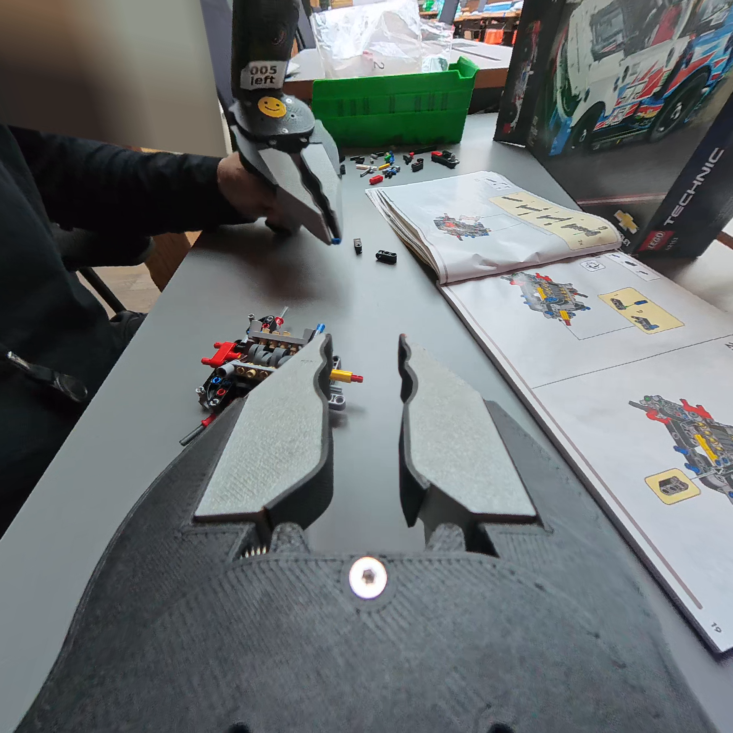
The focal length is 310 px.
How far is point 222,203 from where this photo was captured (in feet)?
1.157

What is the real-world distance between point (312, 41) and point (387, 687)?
349.2 cm

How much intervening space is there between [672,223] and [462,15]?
19.704ft

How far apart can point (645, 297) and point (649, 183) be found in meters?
0.116

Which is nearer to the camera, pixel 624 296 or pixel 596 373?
pixel 596 373

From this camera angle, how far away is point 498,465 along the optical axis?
74mm

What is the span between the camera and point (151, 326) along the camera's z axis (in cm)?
28.2

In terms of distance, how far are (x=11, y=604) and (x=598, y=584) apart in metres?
0.244

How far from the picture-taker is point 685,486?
16.2 centimetres

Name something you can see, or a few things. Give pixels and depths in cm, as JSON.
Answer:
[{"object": "green bin", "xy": [393, 107], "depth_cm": 55.4}, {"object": "open instruction booklet", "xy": [575, 317], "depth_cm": 24.9}, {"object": "assembly", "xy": [262, 360], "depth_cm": 20.3}, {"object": "blue pin", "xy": [336, 240], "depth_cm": 27.5}]

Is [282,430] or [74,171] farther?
[74,171]

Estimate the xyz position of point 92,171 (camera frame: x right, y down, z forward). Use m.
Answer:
(-0.294, -0.209, 0.330)

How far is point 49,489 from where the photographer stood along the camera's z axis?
0.609ft

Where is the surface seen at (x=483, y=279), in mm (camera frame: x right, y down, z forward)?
(112, -83, 292)

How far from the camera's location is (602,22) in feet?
1.159

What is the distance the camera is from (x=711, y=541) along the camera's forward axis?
0.145m

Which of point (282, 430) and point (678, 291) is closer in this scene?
point (282, 430)

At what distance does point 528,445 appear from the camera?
0.079 meters
